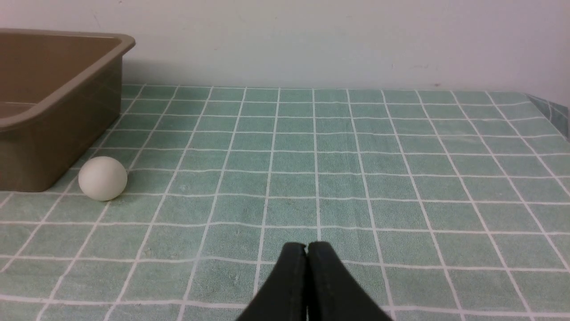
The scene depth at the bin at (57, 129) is 377 millimeters.
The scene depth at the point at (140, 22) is 550 millimeters.
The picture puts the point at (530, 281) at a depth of 305 millimeters.
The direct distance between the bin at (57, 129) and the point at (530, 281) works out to 421 millimeters.
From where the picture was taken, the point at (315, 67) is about 580 millimeters away.
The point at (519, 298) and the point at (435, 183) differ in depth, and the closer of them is the point at (519, 298).
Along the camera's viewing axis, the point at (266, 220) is 359 millimeters out.
